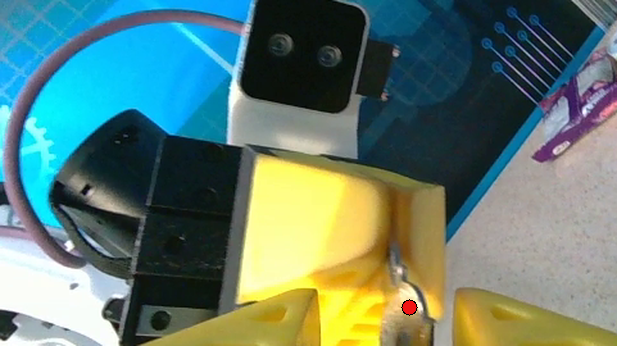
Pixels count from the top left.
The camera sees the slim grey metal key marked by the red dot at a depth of 3.7 in.
